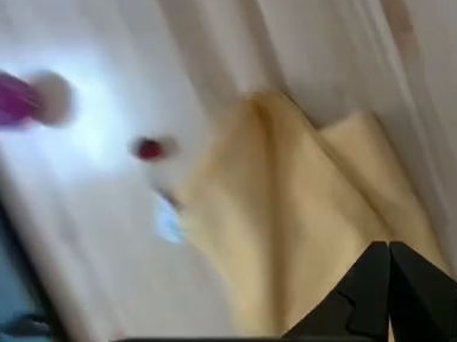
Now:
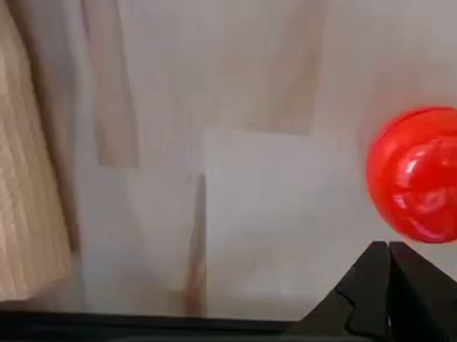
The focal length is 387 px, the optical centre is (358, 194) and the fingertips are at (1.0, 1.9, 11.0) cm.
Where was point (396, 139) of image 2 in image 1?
out of view
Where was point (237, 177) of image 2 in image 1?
out of view
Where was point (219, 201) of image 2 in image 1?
out of view
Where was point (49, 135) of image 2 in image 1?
[440, 250]
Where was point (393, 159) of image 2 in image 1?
out of view
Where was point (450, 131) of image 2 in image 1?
out of view
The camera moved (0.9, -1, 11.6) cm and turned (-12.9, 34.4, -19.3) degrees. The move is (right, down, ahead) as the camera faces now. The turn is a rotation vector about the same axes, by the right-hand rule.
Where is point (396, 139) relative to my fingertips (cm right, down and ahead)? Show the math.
In image 1: out of view, so can't triangulate
Depth ~ 14.3 cm
Right of the camera = (x - centre x) * depth / focal length = (396 - 358) * 14.3 / 387 = 1.4 cm
Down from the camera = (y - centre y) * depth / focal length = (139 - 194) * 14.3 / 387 = -2.0 cm
From the fingertips = (right, down, depth) - fingertips = (1.4, -2.0, 14.3) - (1.0, 1.9, 11.0) = (0.4, -3.9, 3.3) cm
Would closing now pinch that exact spot? no
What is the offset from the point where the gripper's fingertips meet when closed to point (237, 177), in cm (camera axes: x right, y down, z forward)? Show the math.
In image 1: out of view, so can't triangulate
Depth ~ 17.4 cm
Right of the camera = (x - centre x) * depth / focal length = (237 - 358) * 17.4 / 387 = -5.4 cm
Down from the camera = (y - centre y) * depth / focal length = (177 - 194) * 17.4 / 387 = -0.8 cm
From the fingertips = (right, down, depth) - fingertips = (-5.4, -0.8, 17.4) - (1.0, 1.9, 11.0) = (-6.4, -2.7, 6.4) cm
Would closing now pinch that exact spot? no
